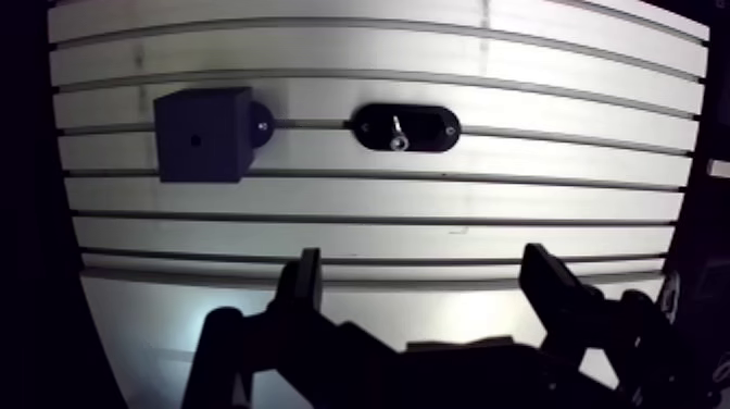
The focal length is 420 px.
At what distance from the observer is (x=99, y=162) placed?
40.5cm

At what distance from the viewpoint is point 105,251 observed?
45.1 centimetres

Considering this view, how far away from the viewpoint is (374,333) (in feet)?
1.578

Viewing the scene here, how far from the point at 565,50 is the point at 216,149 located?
1.176ft

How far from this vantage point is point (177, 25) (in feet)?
1.189

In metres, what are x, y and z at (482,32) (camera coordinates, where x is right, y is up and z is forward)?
(0.132, 0.175, 0.372)

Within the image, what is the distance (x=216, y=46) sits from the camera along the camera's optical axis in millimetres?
367

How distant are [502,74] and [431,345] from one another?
325 millimetres

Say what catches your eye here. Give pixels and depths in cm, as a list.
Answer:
- bolt (399, 140): 35.9 cm
- slotted tabletop (380, 208): 43.2 cm
- dark block (203, 134): 33.0 cm
- black oval holder (435, 129): 38.9 cm

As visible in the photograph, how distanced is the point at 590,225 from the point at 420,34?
12.00 inches

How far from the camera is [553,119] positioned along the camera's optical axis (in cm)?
39.8

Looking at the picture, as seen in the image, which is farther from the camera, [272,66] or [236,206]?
[236,206]

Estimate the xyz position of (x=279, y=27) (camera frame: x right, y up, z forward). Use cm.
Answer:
(-6.5, 17.0, 36.3)

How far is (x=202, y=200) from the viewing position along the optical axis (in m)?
0.426

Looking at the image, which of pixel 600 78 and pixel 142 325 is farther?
pixel 142 325

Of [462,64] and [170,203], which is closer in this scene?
[462,64]

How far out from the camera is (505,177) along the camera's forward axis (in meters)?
0.427

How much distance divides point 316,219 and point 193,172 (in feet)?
0.480
